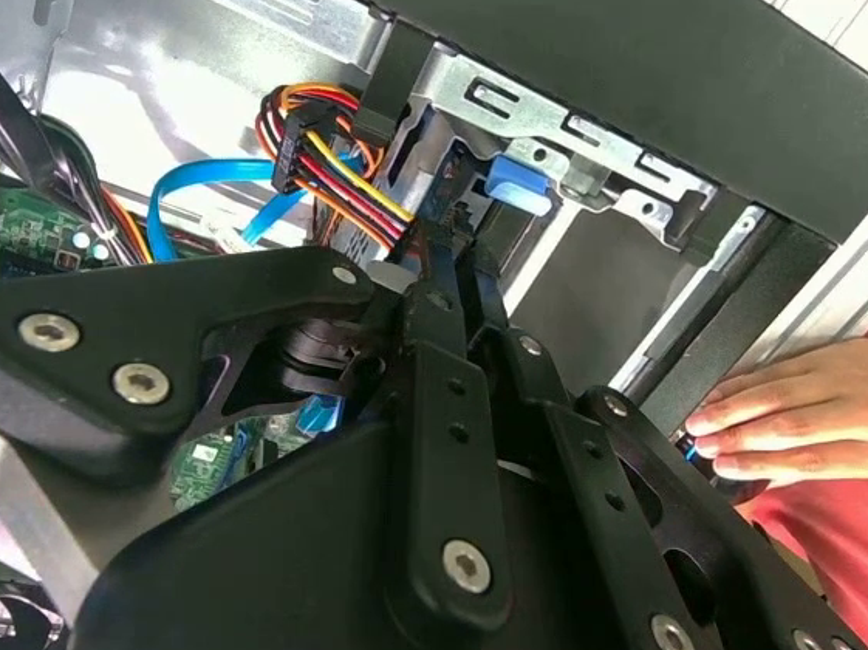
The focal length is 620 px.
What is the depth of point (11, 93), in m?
0.165
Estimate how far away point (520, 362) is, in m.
0.118
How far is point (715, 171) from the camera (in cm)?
14.5
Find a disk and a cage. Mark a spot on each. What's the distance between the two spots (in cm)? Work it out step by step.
Disk: at (519, 186), depth ≈ 15.4 cm
Cage: at (608, 147), depth ≈ 14.4 cm
Difference across the image ≈ 2.1 cm
Depth difference = 15.4 - 14.4 = 1.0 cm
Distance = sqrt(difference across the image^2 + depth difference^2) = sqrt(2.1^2 + 1.0^2) = 2.3 cm
